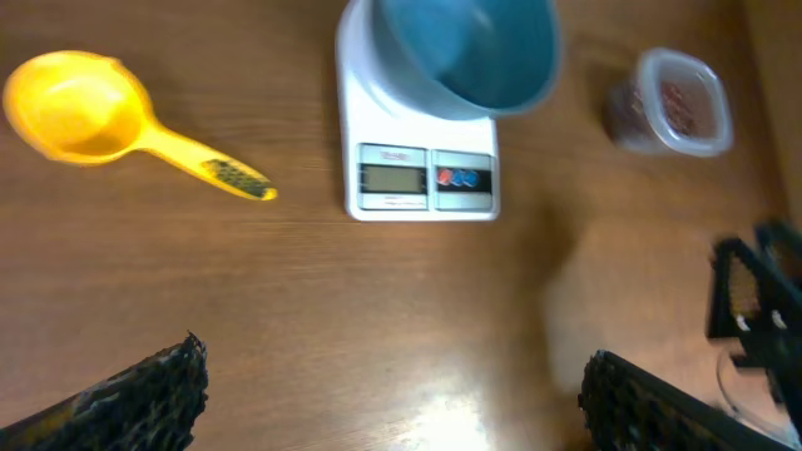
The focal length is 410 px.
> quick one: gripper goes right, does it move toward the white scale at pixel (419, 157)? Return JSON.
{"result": true}
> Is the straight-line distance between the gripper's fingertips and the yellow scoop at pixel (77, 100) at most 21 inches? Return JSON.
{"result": true}
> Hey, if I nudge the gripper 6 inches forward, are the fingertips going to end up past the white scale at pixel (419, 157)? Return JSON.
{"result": false}
